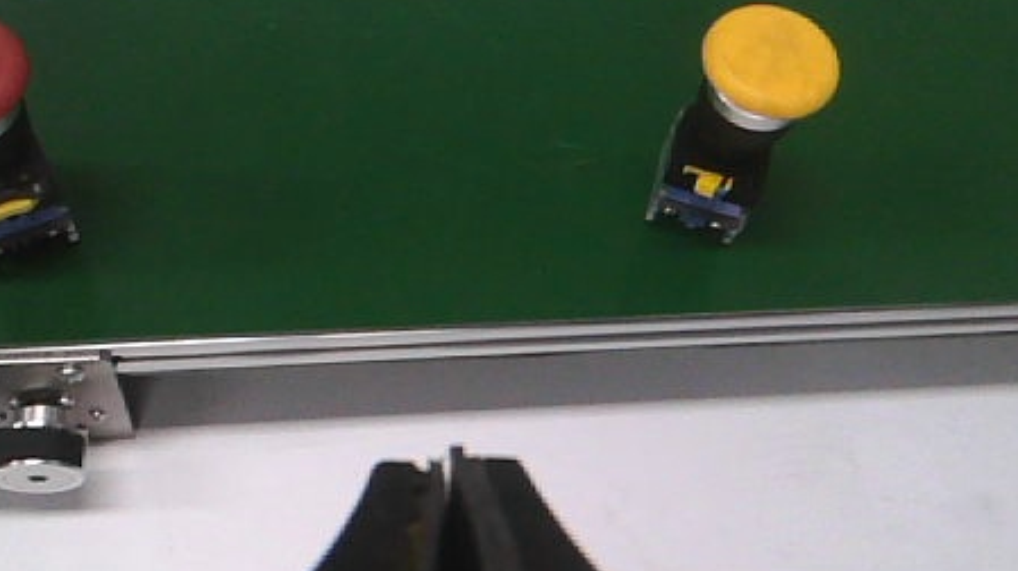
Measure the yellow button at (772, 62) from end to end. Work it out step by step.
Actual size ≈ 3.6 cm
Edge pixels: (703, 62), (837, 62)
Apparent size = 837 - 703 = 134 px
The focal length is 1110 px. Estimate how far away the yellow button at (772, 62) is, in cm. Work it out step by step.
Distance = focal length × actual size / apparent size = 1110 × 3.6 / 134 = 29.8 cm
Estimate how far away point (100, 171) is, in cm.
35.7
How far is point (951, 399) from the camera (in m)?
0.424
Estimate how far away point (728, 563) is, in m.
0.387
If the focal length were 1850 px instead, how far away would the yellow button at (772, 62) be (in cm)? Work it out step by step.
Distance = focal length × actual size / apparent size = 1850 × 3.6 / 134 = 49.7 cm
